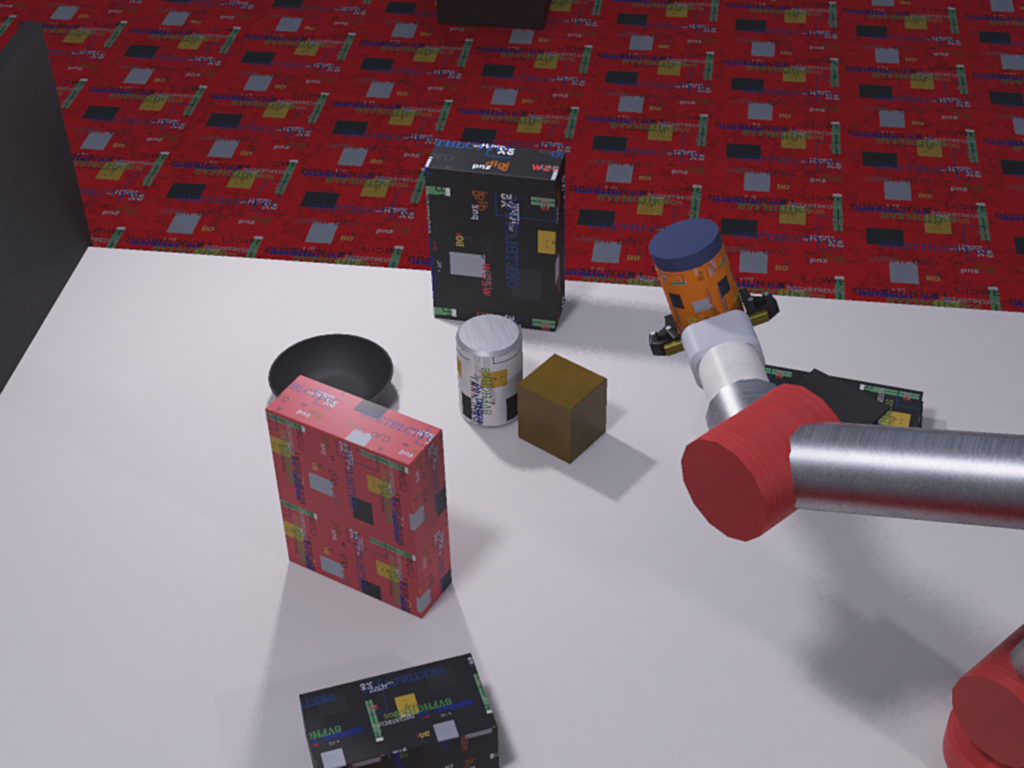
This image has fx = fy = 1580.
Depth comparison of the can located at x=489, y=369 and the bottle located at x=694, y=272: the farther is the can.
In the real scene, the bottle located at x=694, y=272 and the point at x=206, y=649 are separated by 60 cm, point to point.
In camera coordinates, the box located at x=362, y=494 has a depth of 150 cm.
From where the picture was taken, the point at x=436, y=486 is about 150 cm away.
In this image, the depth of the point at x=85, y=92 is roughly 387 cm.
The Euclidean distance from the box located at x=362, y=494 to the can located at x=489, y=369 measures 28 cm.
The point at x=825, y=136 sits 365 cm from the camera.
